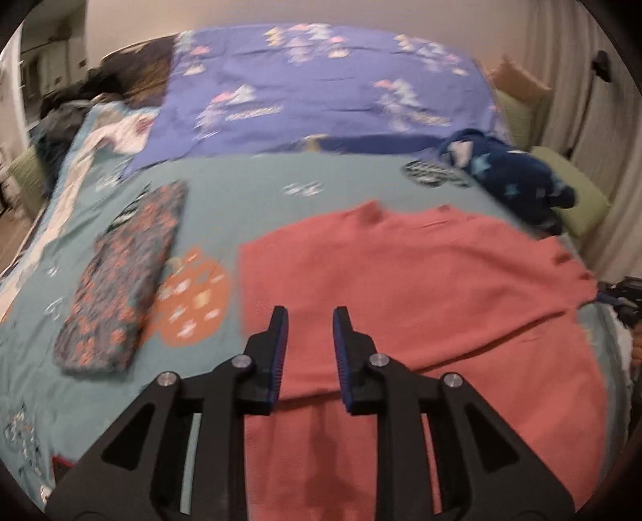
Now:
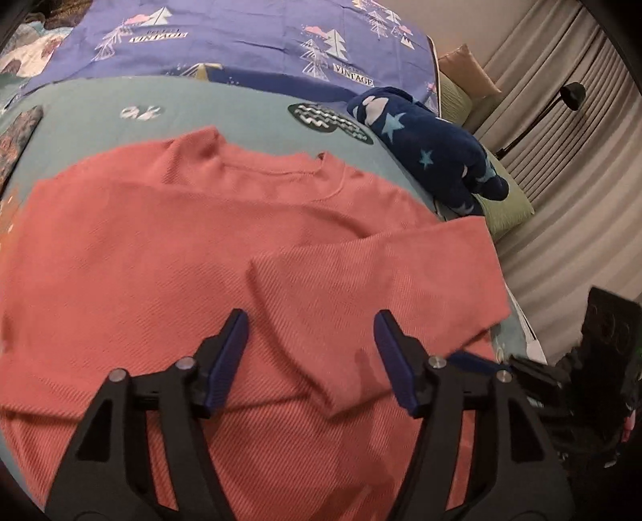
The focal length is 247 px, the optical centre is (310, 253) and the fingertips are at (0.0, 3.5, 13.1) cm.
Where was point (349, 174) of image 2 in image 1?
[466, 219]
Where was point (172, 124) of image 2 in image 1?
[335, 197]
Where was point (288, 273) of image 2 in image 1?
[439, 293]
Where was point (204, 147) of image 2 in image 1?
[373, 215]
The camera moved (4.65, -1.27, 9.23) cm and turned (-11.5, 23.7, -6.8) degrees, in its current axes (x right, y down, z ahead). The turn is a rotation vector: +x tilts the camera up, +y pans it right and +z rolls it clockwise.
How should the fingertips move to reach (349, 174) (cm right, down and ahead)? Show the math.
Same point in image 1: (466, 219)
Lens distortion: too large to triangulate
Depth: about 22.0 cm
Right of the camera: about 3.6 cm
Down from the camera: about -7.3 cm
From the fingertips = (right, down, depth) - fingertips = (3.6, -7.3, 22.0) - (0.0, 3.5, 13.1) = (3.6, -10.8, 8.9) cm
Would closing now pinch that exact spot? no
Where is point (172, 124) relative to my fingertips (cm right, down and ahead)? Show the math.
Same point in image 1: (335, 197)
Lens distortion: too large to triangulate
Depth: about 17.8 cm
Right of the camera: about -12.6 cm
Down from the camera: about -11.9 cm
From the fingertips = (right, down, depth) - fingertips = (-12.6, -11.9, 17.8) - (0.0, 3.5, 13.1) = (-12.6, -15.4, 4.7) cm
Would closing now pinch that exact spot? no
